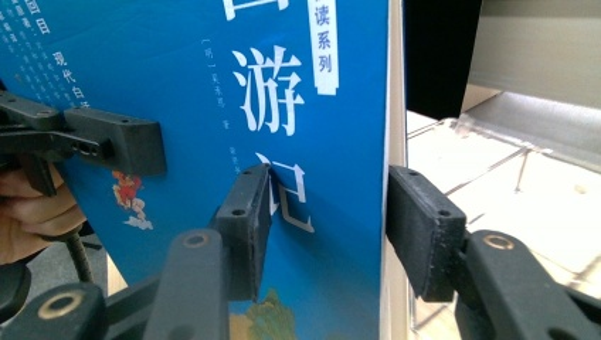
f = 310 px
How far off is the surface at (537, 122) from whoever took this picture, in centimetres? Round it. 162 centimetres
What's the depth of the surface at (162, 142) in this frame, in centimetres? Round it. 12 centimetres
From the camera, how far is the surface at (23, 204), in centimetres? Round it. 16 centimetres
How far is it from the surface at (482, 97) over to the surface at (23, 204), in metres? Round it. 2.16 metres
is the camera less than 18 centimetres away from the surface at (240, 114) yes
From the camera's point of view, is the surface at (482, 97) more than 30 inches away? yes
